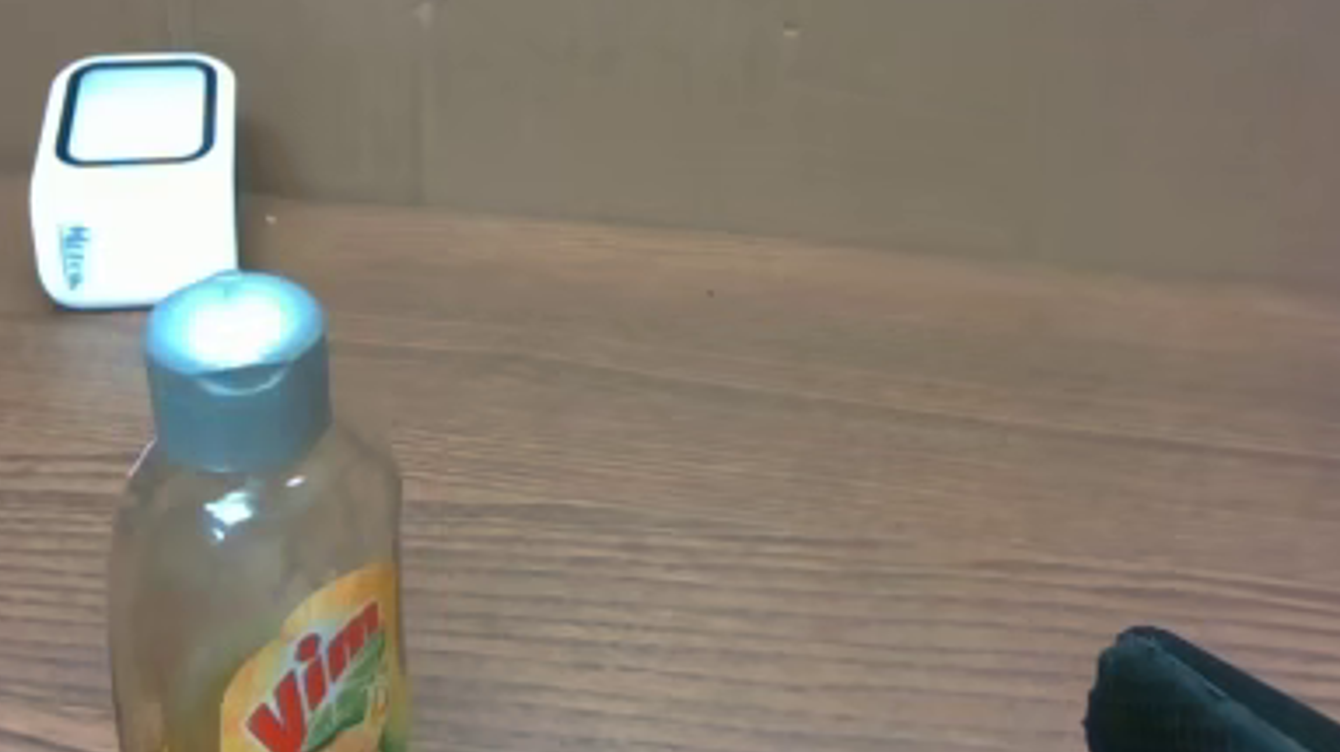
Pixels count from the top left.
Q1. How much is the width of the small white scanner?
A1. 0.088 meters

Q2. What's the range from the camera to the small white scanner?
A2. 0.534 meters

